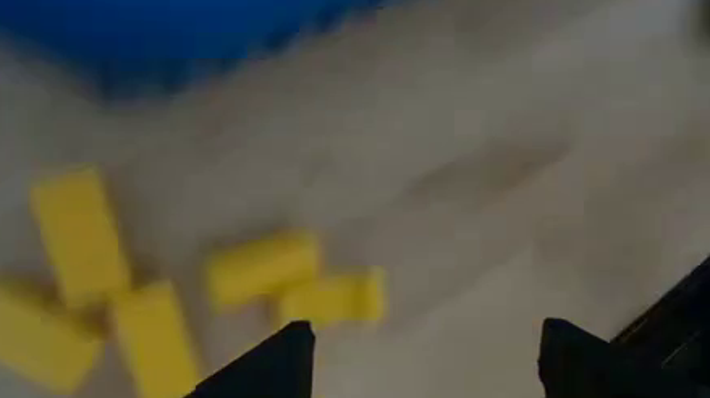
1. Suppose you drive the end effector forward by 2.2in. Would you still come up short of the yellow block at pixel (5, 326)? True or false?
True
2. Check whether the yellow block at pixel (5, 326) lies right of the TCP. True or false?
False
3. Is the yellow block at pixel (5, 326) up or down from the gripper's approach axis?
Down
